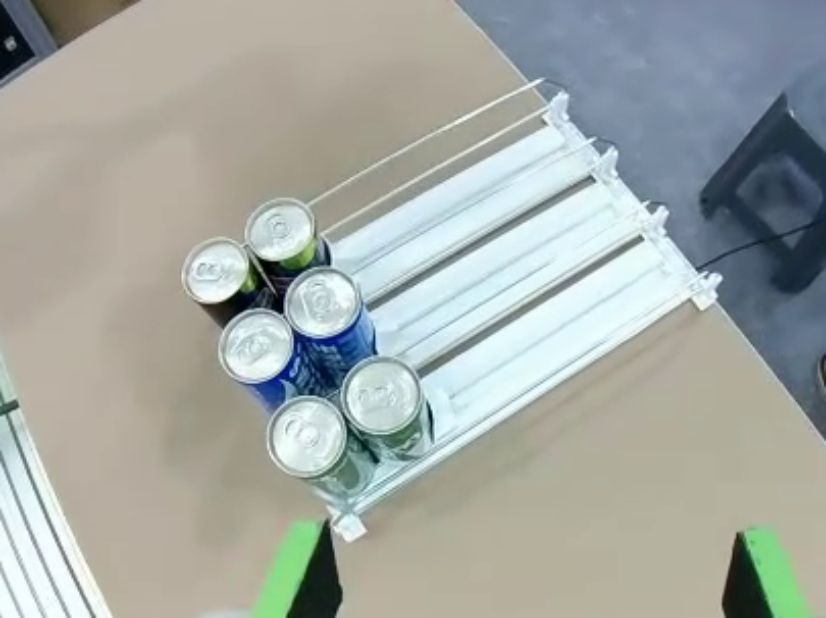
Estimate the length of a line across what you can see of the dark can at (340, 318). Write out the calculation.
Physical size: about 4.6 cm
Opposite edges: (304, 340), (364, 305)
Size in pixels = sqrt((364 - 304)^2 + (340 - 305)^2) = 69 px
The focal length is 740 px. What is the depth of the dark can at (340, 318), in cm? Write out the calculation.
Distance from the camera = focal length * physical size / size in pixels = 740 * 4.6 / 69 = 49.3 cm
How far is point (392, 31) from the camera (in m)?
0.74
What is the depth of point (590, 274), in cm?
64.4
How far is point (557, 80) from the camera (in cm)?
179.9
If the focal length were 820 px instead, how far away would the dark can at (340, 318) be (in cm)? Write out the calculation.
Distance from the camera = focal length * physical size / size in pixels = 820 * 4.6 / 69 = 54.7 cm
